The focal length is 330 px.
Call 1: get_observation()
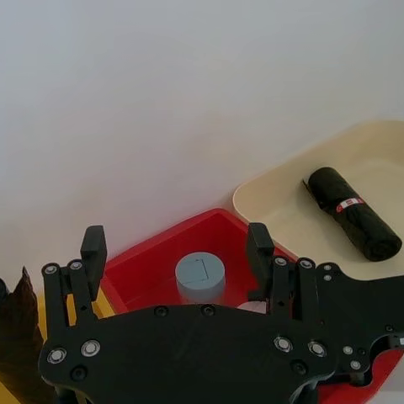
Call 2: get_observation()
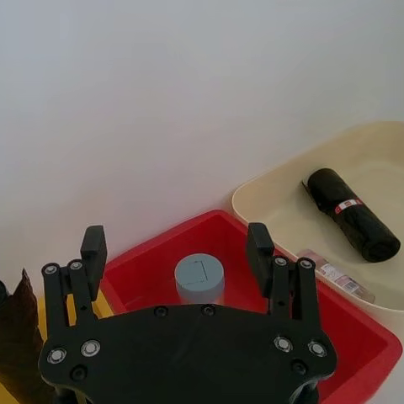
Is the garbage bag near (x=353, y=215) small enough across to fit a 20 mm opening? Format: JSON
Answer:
{"value": false}
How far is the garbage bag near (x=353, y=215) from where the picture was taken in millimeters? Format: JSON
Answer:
{"value_mm": 434}
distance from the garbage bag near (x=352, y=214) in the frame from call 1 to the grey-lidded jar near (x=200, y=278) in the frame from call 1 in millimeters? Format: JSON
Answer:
{"value_mm": 244}
